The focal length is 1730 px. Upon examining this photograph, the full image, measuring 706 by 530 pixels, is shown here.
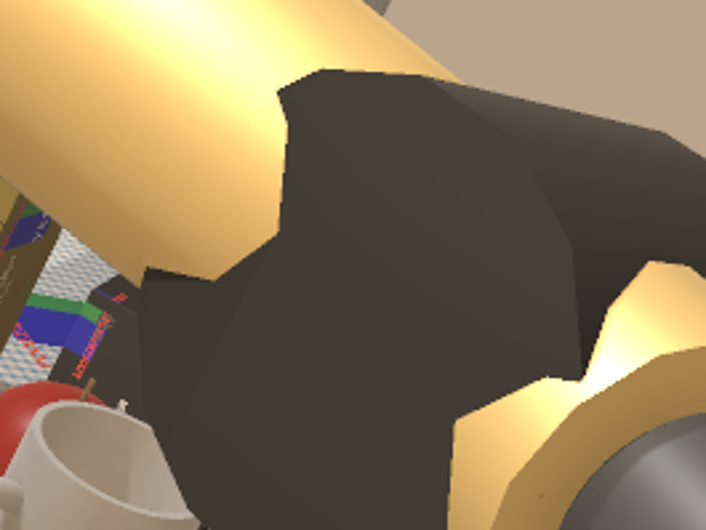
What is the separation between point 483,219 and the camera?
1.046 feet

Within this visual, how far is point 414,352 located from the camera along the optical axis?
32.6 centimetres

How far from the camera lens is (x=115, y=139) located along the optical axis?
349 millimetres

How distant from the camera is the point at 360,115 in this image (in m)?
0.34

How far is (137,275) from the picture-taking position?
0.37 meters

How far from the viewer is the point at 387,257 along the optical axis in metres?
0.33

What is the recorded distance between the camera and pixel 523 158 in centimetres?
31.5

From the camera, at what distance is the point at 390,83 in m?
0.33
